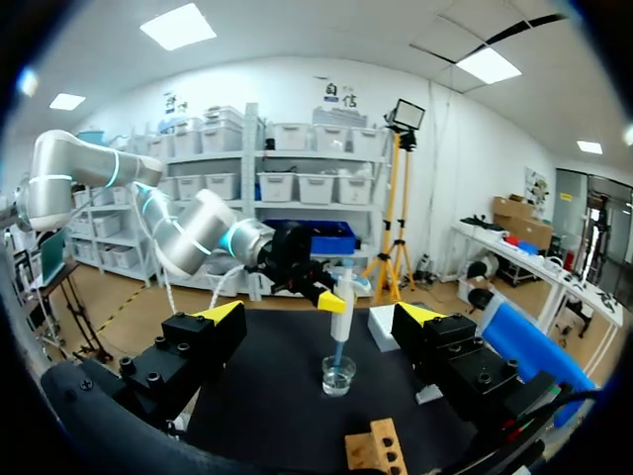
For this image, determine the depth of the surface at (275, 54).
approximately 1.71 m
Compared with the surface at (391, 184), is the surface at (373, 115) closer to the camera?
no
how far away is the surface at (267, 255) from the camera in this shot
approximately 0.35 m
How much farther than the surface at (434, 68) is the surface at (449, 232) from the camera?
approximately 0.82 m
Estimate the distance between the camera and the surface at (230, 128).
approximately 1.55 m
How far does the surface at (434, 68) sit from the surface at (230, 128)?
approximately 2.34 m
